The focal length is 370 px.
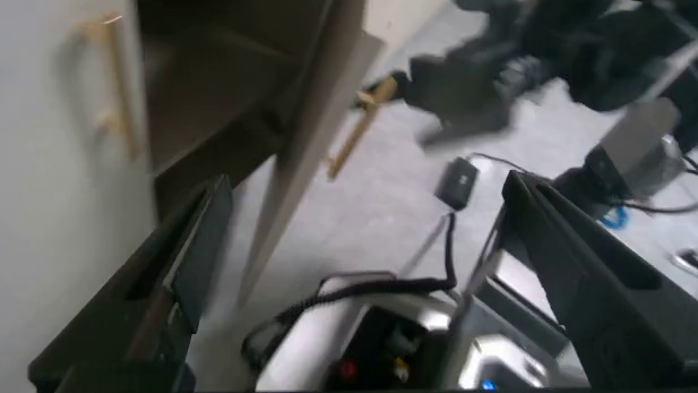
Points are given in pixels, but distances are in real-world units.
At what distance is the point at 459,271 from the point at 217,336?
699 mm

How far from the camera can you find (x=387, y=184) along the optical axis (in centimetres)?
112.6

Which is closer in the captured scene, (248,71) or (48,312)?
(48,312)

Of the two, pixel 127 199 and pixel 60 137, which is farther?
pixel 127 199

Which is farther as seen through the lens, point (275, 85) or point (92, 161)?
point (275, 85)

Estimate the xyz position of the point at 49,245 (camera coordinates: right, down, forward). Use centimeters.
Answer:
(-26.0, 4.2, 30.7)

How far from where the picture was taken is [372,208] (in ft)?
3.470

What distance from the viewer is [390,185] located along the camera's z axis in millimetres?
1131

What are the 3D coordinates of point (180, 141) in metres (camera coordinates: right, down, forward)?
(-0.233, -0.077, 0.500)

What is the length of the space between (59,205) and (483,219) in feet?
3.881

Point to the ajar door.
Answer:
(310, 163)

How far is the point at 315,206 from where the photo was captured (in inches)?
38.63

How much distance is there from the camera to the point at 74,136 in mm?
254

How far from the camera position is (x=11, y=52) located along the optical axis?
0.177m

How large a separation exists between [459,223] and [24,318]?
1.077 metres

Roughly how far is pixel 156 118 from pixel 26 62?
33.0cm

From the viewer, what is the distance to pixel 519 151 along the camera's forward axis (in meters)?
1.498

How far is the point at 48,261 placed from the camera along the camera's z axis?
321mm
